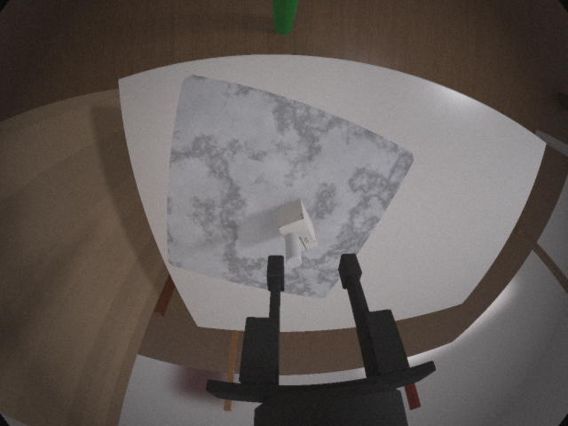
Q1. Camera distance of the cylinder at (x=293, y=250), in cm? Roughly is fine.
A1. 30 cm, roughly.

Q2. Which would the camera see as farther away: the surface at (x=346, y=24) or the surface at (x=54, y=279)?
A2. The more distant is the surface at (x=346, y=24).

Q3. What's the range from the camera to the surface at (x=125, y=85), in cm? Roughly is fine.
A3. Estimated at 25 cm.

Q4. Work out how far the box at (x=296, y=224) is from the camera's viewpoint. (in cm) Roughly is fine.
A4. It's roughly 32 cm from the lens.

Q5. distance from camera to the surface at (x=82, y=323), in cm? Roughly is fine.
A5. The camera is 31 cm from the surface at (x=82, y=323).

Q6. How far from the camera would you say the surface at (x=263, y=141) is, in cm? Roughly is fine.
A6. Roughly 32 cm.

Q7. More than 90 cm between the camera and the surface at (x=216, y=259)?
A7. No

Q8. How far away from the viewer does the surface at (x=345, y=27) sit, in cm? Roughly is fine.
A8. 81 cm from the camera.

